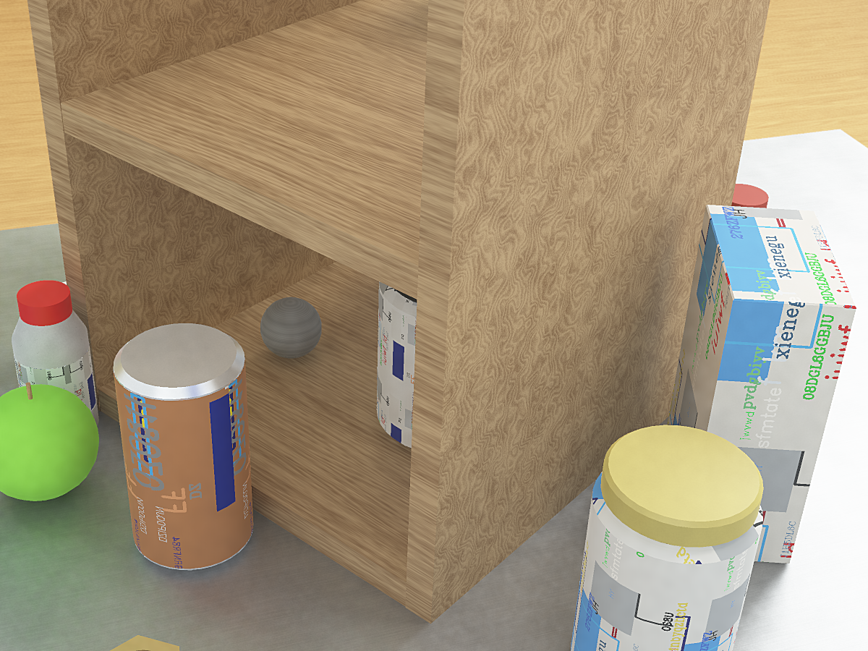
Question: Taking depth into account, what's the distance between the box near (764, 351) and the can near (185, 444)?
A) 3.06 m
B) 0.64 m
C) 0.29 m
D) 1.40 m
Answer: C) 0.29 m

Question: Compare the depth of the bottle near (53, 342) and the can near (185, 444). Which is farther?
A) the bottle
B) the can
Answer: A) the bottle

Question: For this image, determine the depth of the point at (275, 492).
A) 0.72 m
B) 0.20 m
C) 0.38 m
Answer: A) 0.72 m

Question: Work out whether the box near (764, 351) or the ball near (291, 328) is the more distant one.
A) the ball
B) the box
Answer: A) the ball

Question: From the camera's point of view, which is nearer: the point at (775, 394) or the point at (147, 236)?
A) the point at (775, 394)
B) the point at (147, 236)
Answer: A) the point at (775, 394)

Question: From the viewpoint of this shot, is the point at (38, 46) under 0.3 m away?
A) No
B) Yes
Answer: A) No

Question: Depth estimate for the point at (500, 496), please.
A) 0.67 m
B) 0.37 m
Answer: A) 0.67 m

